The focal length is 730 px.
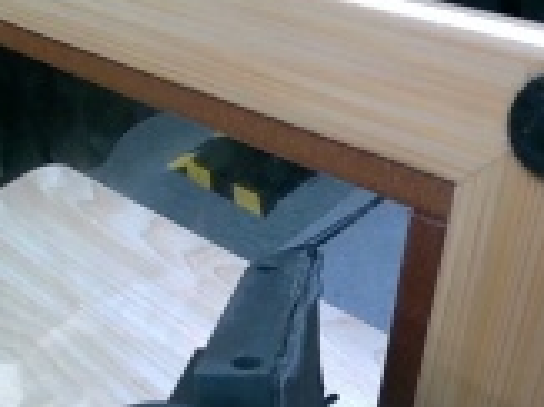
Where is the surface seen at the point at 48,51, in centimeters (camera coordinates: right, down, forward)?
(-3.3, -2.3, 11.7)

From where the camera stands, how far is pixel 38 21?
4.57 inches

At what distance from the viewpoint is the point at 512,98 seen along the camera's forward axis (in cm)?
6.5

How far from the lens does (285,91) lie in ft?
0.274

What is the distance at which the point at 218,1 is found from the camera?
0.088 meters

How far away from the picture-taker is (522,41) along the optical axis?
0.211 feet

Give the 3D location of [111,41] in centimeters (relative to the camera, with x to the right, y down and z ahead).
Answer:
(-2.1, -2.1, 10.3)

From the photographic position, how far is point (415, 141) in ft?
0.240

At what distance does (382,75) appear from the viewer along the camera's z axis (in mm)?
74

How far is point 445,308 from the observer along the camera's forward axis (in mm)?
75

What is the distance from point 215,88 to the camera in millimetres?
91

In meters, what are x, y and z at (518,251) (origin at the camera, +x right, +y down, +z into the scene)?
(0.024, 0.005, 0.068)
